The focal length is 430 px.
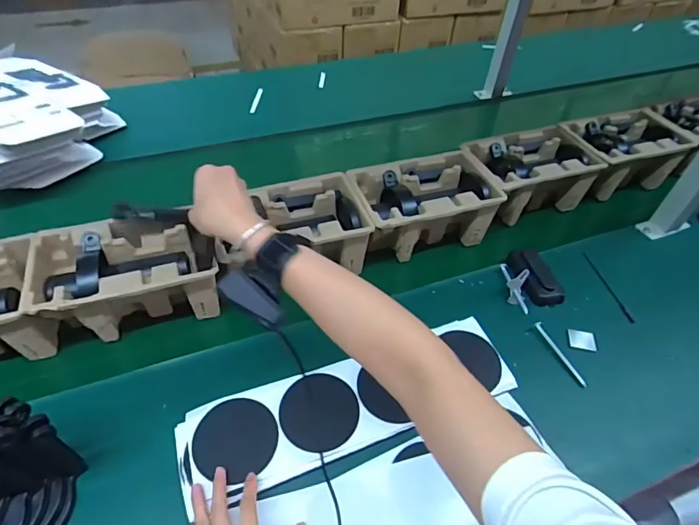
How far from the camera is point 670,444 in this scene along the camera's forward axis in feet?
1.705

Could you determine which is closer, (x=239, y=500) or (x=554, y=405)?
(x=239, y=500)

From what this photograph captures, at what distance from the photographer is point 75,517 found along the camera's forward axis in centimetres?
44.6

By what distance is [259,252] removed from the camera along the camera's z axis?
413 millimetres

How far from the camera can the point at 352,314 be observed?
37.8 cm

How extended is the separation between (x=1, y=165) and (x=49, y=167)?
0.237 feet

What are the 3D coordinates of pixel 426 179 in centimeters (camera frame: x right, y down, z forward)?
(13.3, -14.3, 73.9)

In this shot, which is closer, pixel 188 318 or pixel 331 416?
pixel 331 416

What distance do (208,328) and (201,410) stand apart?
0.500ft

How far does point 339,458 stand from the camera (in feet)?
1.624

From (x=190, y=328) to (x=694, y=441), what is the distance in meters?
0.687

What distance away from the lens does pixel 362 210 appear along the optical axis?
0.645 metres

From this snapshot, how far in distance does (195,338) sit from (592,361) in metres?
0.572

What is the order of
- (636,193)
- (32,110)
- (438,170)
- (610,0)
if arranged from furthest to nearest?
(610,0) > (636,193) > (32,110) > (438,170)

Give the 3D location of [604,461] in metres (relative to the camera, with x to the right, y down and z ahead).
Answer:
(0.299, 0.233, 0.501)

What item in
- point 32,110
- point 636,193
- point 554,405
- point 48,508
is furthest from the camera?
point 636,193

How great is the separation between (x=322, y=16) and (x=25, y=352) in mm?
1611

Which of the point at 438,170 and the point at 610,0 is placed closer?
the point at 438,170

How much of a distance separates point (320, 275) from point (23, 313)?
0.366 metres

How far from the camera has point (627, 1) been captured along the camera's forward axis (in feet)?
7.341

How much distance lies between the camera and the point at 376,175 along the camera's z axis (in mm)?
719

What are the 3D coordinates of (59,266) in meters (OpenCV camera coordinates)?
(-0.397, 0.006, 0.586)

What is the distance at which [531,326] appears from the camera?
626 mm
